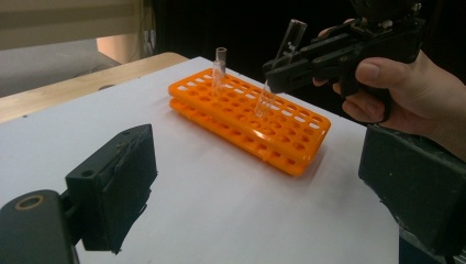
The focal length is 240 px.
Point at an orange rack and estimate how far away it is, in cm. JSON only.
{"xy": [281, 136], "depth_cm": 32.8}
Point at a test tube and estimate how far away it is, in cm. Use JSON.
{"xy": [297, 25], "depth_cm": 21.0}
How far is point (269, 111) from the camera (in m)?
0.37
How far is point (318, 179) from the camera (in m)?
0.34
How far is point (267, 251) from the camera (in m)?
0.24
